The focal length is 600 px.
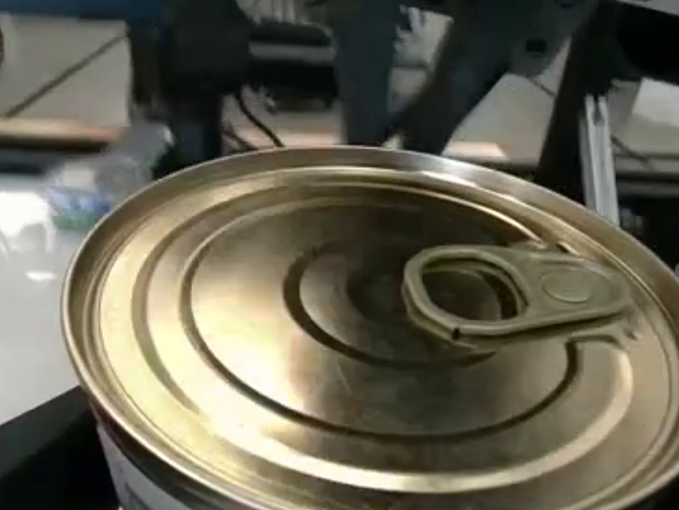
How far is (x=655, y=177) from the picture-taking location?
0.66m

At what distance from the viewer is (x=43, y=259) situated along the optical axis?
43.5 centimetres

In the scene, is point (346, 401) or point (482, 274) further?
point (482, 274)

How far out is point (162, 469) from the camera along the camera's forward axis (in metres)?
0.06

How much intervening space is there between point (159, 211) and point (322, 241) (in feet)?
0.09

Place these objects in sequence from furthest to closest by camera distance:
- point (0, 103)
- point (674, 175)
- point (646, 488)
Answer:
point (0, 103)
point (674, 175)
point (646, 488)

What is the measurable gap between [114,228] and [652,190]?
0.65 metres

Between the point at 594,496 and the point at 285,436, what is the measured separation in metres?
0.03

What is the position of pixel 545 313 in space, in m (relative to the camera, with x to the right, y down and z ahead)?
(0.027, 0.008, 0.081)

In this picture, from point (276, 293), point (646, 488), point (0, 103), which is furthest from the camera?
point (0, 103)

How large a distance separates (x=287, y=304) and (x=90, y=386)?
2.7cm

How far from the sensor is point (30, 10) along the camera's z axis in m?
0.85

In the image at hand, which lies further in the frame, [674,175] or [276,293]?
[674,175]

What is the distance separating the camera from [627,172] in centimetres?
66.8

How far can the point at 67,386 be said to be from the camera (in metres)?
0.32

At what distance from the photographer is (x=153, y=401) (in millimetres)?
64

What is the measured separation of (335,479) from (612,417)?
3.4cm

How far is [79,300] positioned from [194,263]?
1.7cm

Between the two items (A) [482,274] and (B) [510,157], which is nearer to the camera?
(A) [482,274]

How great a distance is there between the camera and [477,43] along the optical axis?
0.13 m

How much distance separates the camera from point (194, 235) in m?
0.09

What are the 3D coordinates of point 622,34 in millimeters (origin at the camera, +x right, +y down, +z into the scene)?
(77, -60, 172)

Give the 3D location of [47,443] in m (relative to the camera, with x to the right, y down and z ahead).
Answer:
(-0.037, 0.024, 0.073)
